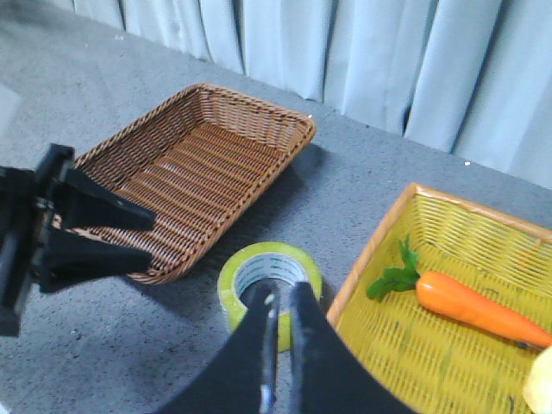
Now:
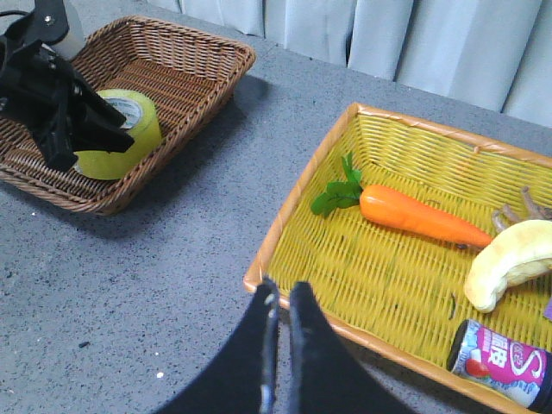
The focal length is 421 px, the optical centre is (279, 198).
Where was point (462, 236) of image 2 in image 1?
[522, 334]
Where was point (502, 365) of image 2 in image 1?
out of view
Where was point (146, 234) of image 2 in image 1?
[204, 303]
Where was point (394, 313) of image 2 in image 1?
[449, 412]
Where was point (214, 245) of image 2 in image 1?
hidden
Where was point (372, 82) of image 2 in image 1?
[428, 153]
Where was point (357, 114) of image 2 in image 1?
[415, 194]
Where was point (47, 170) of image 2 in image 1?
[118, 232]
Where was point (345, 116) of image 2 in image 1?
[403, 197]
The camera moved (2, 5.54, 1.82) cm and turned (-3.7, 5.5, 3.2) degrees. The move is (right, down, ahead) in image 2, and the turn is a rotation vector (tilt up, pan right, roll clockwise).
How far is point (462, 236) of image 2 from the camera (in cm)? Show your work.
Match in image 1: (522, 334)
Lens distortion: small
Corrected for the turn = (522, 334) rotated by (3.7, -5.5, -3.2) degrees = (473, 287)
Disparity in y = 287 - 236 = 51 px
Pixels from centre = 287 - 198 = 89 px
Depth = (focal length × move down - pixels from centre × move ahead) / disparity = (421 × 5.54 - 89 × 1.82) / 51 = (2332.34 - 161.98) / 51 = 2170.36 / 51 = 42.6 cm
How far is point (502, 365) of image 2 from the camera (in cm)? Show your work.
Match in image 1: out of view, so can't triangulate
Depth by eye ≈ 32.6 cm
